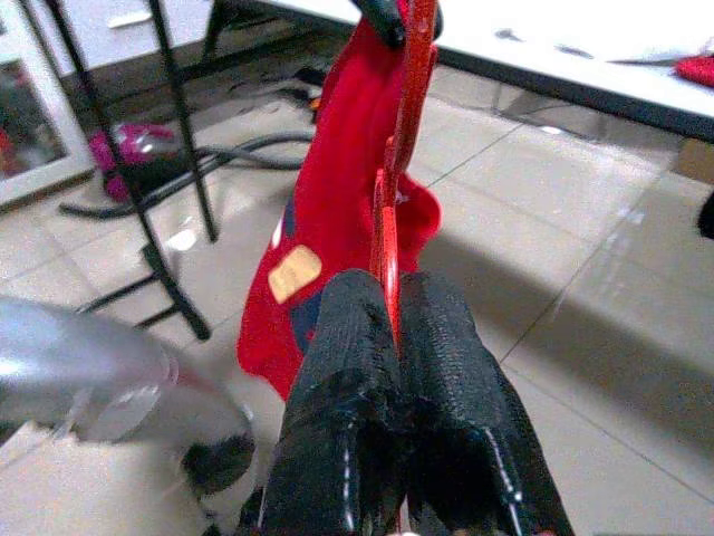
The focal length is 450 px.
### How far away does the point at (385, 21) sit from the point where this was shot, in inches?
7.8 inches or so.

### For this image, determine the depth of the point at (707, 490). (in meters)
0.789 meters from the camera.

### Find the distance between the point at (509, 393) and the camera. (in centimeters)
Roughly 6.4 centimeters.

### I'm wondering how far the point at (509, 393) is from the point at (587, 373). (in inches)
Close to 40.6 inches.

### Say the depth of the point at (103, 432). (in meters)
The point at (103, 432) sits about 0.397 meters away.

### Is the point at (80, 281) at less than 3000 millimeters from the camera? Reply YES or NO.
YES

